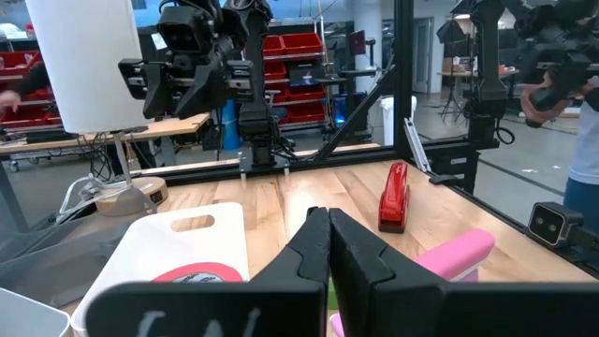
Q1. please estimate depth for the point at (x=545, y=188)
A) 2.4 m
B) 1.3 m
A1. A) 2.4 m

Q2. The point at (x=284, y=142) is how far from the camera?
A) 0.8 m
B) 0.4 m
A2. A) 0.8 m

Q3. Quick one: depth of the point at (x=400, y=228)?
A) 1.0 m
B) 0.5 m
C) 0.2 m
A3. B) 0.5 m

